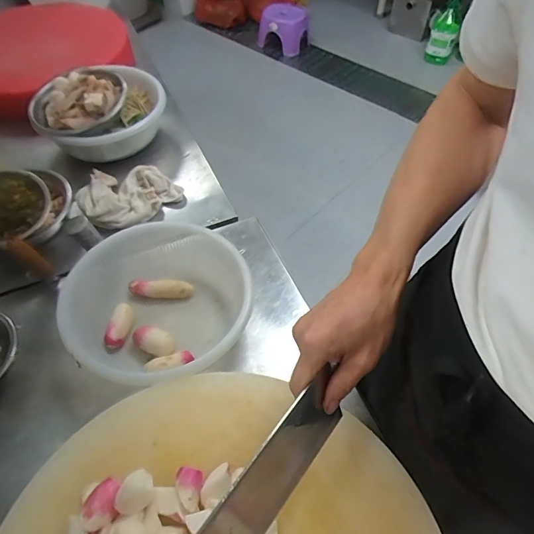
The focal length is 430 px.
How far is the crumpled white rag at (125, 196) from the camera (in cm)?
77.2
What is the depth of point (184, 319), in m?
0.56
